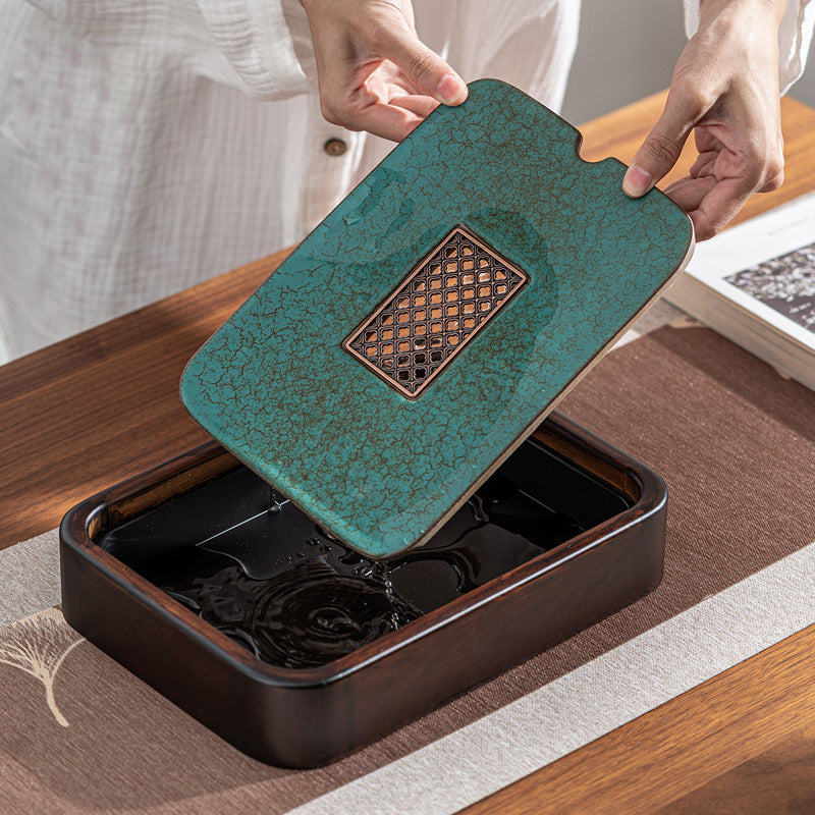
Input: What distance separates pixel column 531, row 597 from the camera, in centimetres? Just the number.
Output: 86.1
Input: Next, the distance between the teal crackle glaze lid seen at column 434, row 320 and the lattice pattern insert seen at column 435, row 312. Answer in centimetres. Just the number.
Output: 0.5
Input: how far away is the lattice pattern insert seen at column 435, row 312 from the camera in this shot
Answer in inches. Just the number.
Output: 34.7
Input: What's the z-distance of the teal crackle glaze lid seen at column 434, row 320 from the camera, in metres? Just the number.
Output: 0.879
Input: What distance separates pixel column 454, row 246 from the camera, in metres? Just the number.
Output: 0.892
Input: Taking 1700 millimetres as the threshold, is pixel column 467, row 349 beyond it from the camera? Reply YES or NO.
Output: NO
